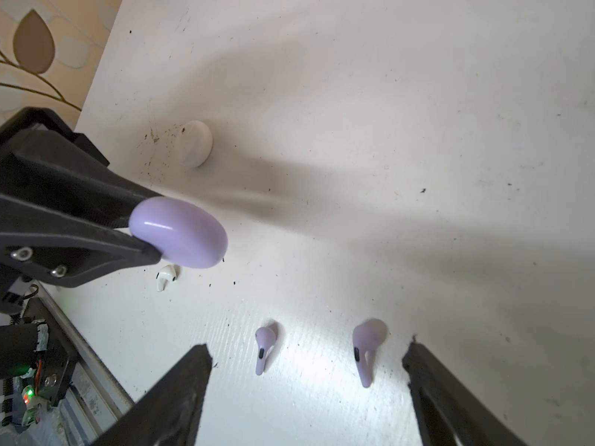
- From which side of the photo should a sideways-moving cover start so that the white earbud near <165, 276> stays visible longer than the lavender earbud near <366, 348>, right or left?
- Right
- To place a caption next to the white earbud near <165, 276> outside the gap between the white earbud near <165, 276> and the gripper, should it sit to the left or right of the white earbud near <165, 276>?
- Left
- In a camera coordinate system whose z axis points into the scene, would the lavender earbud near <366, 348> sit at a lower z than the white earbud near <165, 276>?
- Yes
